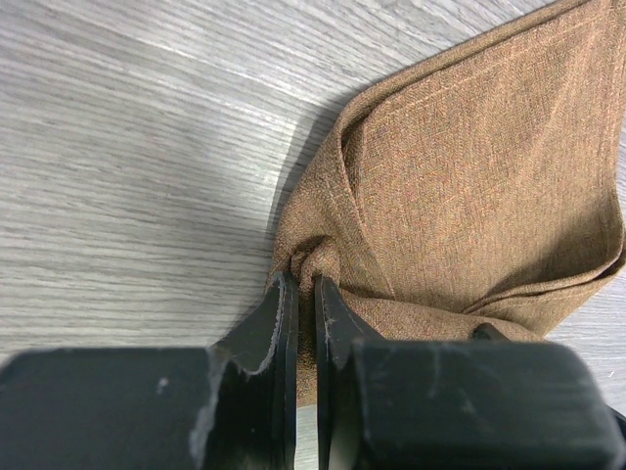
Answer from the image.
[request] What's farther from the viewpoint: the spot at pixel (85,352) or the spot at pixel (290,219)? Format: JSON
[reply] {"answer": "spot at pixel (290,219)"}
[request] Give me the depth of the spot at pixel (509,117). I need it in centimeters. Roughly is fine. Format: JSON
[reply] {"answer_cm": 18}
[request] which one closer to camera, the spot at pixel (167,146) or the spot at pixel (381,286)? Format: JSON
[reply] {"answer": "spot at pixel (167,146)"}
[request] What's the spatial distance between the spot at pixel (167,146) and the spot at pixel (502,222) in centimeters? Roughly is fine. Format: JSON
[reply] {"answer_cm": 17}
